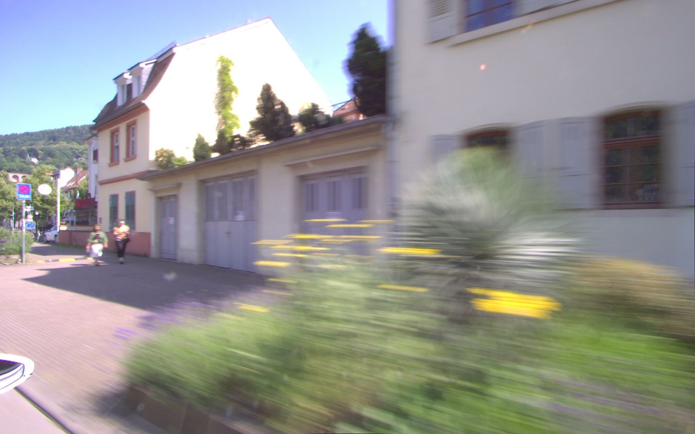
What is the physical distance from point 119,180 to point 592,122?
21.5 m

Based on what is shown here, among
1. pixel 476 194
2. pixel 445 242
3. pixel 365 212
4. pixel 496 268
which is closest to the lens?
pixel 496 268

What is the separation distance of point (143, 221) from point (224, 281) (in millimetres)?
10687

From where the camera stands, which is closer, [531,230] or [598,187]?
[531,230]

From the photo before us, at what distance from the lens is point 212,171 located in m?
12.9

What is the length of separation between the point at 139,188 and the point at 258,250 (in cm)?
1066

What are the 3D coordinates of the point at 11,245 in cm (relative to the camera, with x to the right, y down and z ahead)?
(-1378, 84, 1454)

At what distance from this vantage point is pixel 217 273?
1104cm

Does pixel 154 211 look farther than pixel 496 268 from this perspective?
Yes

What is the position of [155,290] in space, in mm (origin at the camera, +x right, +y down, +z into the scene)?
(-4404, 1482, 8140)

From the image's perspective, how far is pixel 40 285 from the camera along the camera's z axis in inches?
339

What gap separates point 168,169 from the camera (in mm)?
16890

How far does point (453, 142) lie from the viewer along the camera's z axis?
6.85 metres

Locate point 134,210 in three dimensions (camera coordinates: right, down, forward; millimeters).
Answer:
(-11019, -667, 18323)

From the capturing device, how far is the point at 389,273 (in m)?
7.63

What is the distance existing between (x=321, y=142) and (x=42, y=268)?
426 inches

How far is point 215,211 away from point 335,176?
20.6 feet

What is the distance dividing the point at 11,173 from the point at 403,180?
69.7m

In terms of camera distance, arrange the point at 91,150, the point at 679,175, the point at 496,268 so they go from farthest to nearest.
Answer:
1. the point at 91,150
2. the point at 679,175
3. the point at 496,268

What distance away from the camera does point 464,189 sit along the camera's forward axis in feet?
8.70

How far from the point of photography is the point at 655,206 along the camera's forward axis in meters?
5.38

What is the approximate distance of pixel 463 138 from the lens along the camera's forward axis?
6.82m

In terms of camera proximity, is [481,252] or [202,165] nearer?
[481,252]
